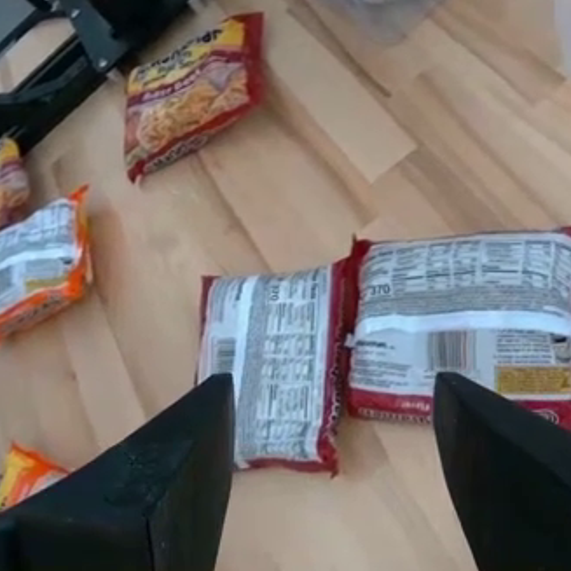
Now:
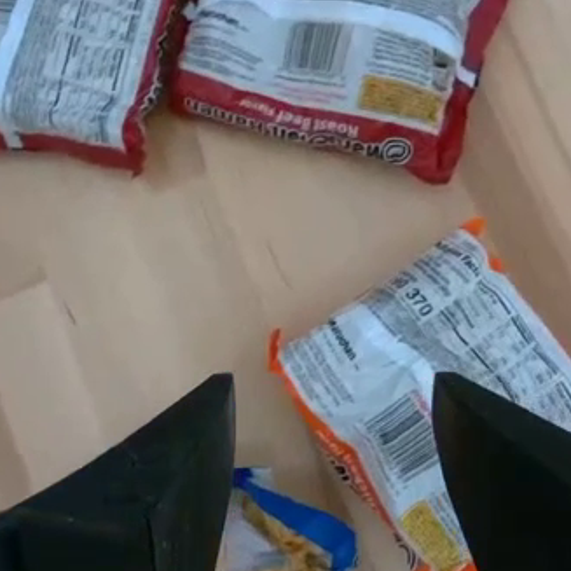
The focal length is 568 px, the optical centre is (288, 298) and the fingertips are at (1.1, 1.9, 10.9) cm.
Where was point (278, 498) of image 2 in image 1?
out of view
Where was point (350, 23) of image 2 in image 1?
[472, 329]
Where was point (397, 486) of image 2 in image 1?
out of view
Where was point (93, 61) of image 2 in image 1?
[288, 400]
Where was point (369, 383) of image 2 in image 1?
out of view
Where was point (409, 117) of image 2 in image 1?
[544, 392]
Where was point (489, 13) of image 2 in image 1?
out of view
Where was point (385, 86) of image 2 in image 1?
[515, 372]
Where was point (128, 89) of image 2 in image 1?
[316, 414]
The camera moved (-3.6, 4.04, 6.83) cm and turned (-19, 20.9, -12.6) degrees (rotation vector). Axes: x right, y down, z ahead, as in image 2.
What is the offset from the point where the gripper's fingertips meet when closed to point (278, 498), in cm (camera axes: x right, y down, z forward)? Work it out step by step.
Match in image 1: out of view, so can't triangulate
Estimated depth ≈ 24.2 cm
Right of the camera = (x - centre x) * depth / focal length = (278 - 288) * 24.2 / 568 = -0.4 cm
Down from the camera = (y - centre y) * depth / focal length = (498 - 298) * 24.2 / 568 = 8.5 cm
From the fingertips = (right, down, depth) - fingertips = (-0.4, 8.5, 24.2) - (1.1, 1.9, 10.9) = (-1.5, 6.6, 13.3) cm
Between the fingers? no
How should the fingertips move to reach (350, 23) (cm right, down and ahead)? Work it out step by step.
Match in image 1: (472, 329)
Lens distortion: small
Without the rotation = (472, 329) rotated by (19, -20.9, 12.6) degrees = (271, 156)
Parallax in y = 156 - 23 = 133 px
Pixels from centre = 156 - 298 = -142 px
Depth = (focal length * move down - pixels from centre * move ahead) / parallax = (568 * 4.04 - (-142) * 6.83) / 133 = (2294.72 - (-969.86)) / 133 = 3264.58 / 133 = 24.5 cm
Right of the camera = (x - centre x) * depth / focal length = (350 - 288) * 24.5 / 568 = 2.7 cm
Down from the camera = (y - centre y) * depth / focal length = (23 - 298) * 24.5 / 568 = -11.9 cm
From the fingertips = (right, down, depth) - fingertips = (2.7, -11.9, 24.5) - (1.1, 1.9, 10.9) = (1.6, -13.8, 13.6) cm
Between the fingers? no
